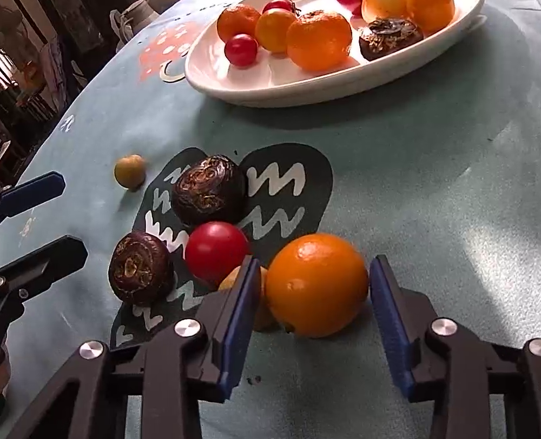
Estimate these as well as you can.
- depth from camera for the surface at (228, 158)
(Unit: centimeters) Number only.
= 19.0
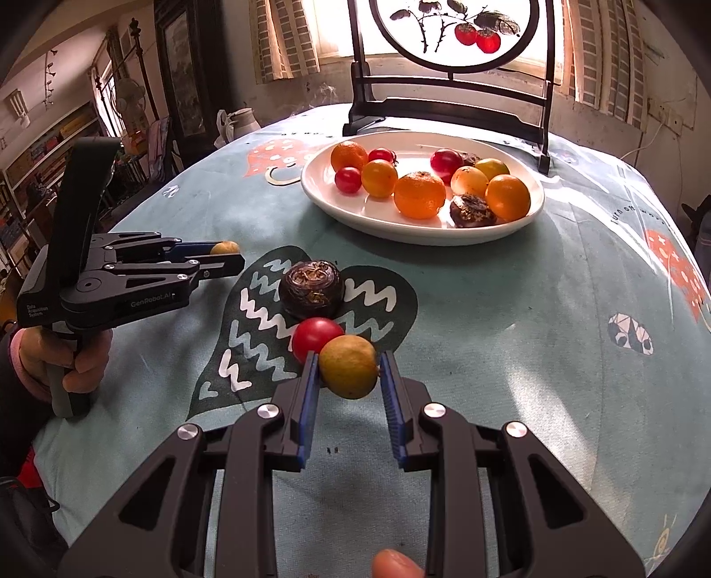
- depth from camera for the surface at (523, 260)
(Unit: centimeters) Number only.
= 19.2
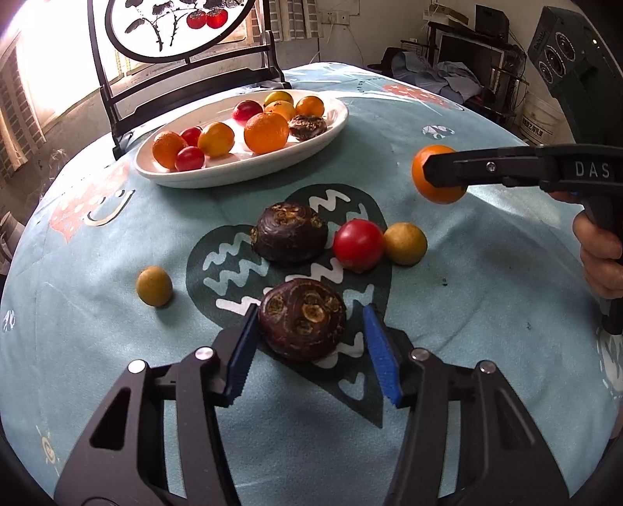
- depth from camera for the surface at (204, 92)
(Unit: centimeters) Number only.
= 36.8
